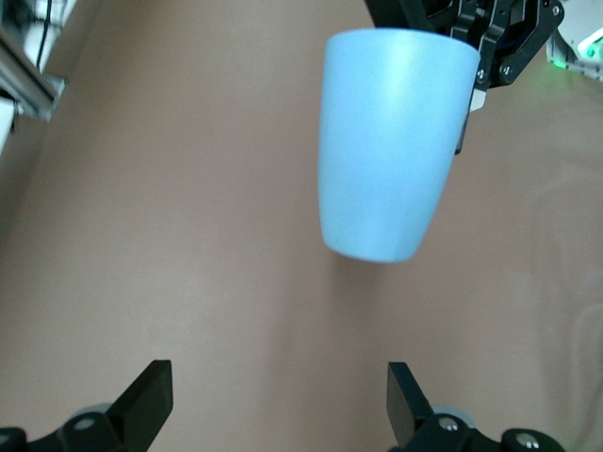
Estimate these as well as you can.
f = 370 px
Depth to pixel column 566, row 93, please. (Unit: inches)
About 31.0 inches
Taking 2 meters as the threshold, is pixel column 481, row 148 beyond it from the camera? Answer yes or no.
No
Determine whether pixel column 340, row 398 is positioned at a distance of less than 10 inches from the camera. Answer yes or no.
No
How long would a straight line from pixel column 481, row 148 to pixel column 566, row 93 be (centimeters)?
About 26.9 centimeters
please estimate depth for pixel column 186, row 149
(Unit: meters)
About 0.609 meters
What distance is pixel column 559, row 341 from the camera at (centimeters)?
About 65.3 centimeters
